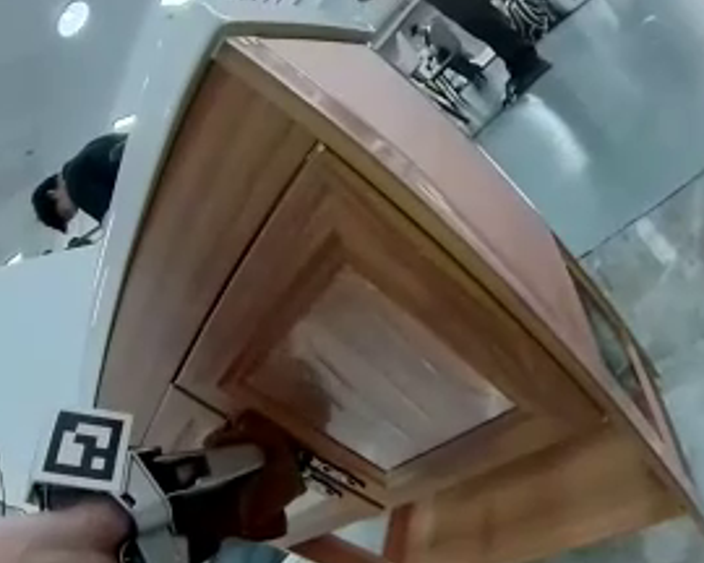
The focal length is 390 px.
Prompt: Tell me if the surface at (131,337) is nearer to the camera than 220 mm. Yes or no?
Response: no

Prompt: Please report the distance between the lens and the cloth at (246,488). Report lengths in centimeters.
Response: 32.2 cm

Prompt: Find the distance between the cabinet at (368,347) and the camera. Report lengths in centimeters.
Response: 27.4 cm

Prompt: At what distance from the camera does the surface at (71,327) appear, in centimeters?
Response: 375.2 cm

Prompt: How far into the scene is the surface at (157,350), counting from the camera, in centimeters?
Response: 32.8 cm

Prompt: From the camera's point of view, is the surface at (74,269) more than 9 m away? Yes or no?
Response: no

